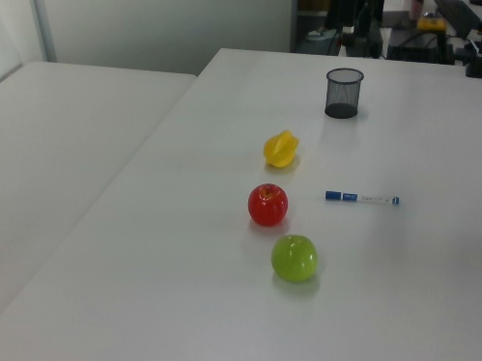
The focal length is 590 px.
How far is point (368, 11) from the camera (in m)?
1.093
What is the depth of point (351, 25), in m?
1.020
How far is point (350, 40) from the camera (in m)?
1.035
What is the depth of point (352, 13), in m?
0.995
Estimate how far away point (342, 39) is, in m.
1.048
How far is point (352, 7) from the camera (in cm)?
99.1
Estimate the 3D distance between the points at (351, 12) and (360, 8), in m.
0.033
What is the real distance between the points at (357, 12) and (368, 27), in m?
0.100
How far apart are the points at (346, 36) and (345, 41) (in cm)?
1.0
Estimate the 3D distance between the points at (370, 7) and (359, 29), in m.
0.047
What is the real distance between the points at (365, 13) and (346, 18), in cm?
11.6
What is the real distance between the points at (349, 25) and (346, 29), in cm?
1.1
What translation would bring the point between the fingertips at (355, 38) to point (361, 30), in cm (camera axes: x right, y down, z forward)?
2.0, -2.3, 3.0
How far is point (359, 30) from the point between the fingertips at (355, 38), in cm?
4.3
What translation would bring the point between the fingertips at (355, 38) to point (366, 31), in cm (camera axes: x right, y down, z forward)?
2.8, -2.0, 2.7
